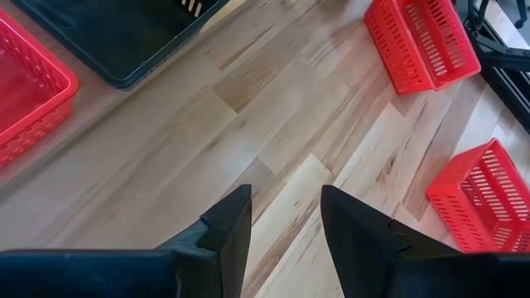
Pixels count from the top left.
Between saying the red basket @ 442,63 is on the photo's right and saying it is on the photo's left, which is the mistake, the first or the second?
A. the first B. the second
B. the second
Would the red basket @ 442,63 be left of centre in a horizontally flipped copy of this image?
A. no B. yes
B. yes
